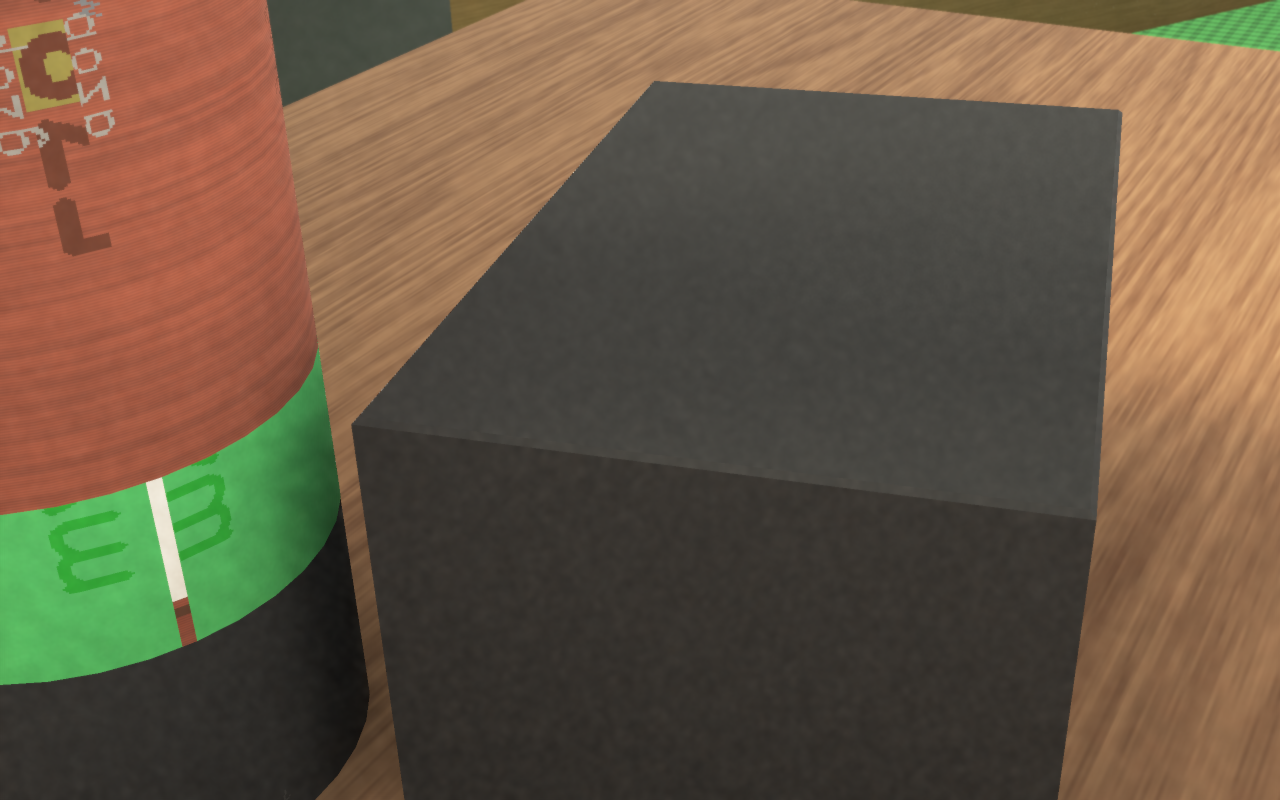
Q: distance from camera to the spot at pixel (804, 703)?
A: 7.8 inches
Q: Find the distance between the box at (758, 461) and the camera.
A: 7.3 inches
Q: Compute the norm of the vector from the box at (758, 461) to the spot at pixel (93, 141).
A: 3.4 inches
